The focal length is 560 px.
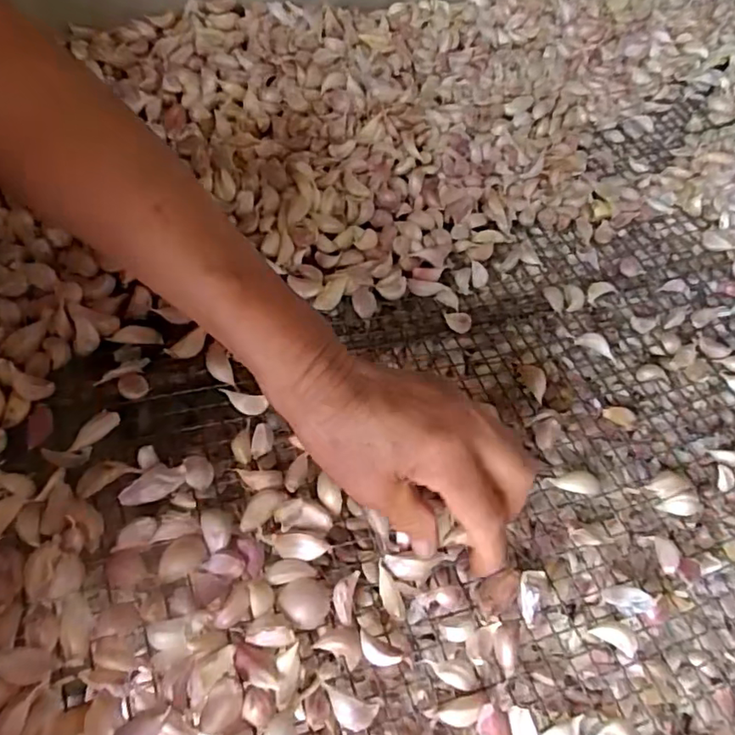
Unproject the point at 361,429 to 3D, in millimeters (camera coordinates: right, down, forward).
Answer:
(-3, 29, 261)

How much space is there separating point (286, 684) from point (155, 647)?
6.8 centimetres

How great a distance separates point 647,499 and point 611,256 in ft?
0.749

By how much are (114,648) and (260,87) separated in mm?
436

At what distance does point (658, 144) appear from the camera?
23.05 inches

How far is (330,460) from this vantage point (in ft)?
0.885

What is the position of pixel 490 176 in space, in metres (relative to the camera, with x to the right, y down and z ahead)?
(0.112, -0.173, 0.507)

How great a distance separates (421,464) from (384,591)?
0.103m

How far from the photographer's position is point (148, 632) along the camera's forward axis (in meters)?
0.282

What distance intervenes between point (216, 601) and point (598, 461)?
26.6 centimetres

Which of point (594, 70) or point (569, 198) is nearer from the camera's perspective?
point (569, 198)

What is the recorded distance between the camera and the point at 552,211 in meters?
0.502

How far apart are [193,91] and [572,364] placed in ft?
1.280

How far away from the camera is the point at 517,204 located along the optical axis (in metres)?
0.505

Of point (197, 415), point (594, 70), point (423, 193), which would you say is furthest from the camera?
point (594, 70)

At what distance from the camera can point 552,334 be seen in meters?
0.449

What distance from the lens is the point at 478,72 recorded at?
56.6 cm

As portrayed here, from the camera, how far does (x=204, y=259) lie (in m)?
0.259

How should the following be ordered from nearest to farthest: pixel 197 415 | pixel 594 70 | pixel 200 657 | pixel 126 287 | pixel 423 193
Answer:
pixel 200 657, pixel 126 287, pixel 197 415, pixel 423 193, pixel 594 70

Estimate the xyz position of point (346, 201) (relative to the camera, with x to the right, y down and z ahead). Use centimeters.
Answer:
(-1.7, -13.7, 46.2)

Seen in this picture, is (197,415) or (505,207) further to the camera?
(505,207)

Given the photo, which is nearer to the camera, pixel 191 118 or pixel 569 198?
pixel 191 118

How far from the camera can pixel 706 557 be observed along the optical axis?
347mm
